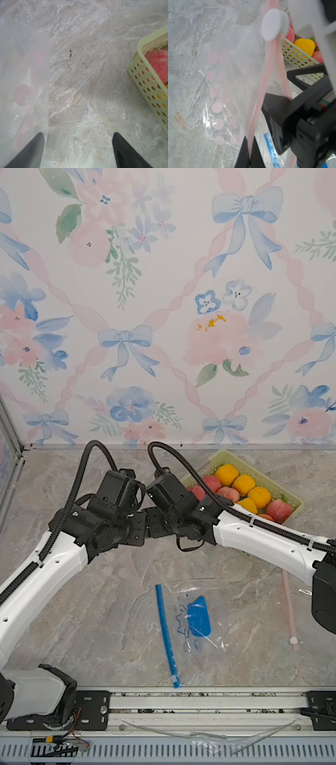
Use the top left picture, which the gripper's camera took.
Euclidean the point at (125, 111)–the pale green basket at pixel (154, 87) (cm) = 7.8
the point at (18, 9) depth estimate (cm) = 31.9
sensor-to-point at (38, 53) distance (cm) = 27.3
